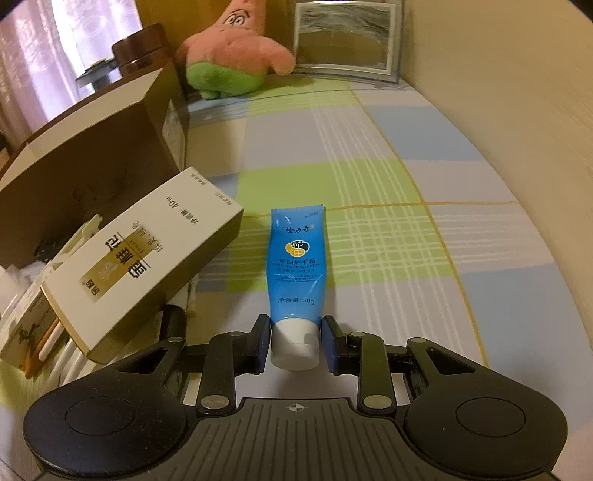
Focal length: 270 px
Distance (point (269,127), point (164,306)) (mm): 276
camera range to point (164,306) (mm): 174
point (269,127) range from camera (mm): 346
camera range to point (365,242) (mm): 216
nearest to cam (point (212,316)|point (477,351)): point (477,351)
